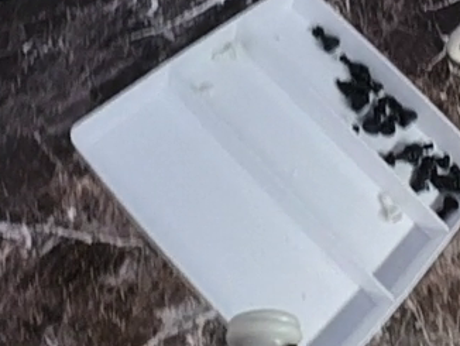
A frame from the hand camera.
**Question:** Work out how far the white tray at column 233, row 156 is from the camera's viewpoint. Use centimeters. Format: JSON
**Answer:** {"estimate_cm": 40.3}

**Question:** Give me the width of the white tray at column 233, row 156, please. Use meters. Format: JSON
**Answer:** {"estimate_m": 0.269}

